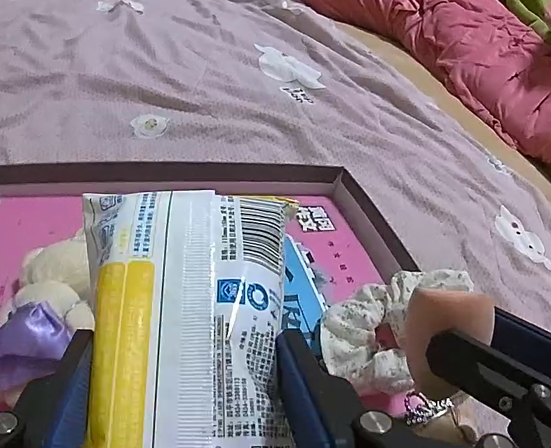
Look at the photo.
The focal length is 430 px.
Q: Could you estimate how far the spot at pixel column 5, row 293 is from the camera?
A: 22.2 cm
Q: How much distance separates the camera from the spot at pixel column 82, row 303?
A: 20.5 cm
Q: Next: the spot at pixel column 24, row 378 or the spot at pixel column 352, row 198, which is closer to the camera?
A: the spot at pixel column 24, row 378
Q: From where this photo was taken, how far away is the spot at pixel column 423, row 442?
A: 8.0 cm
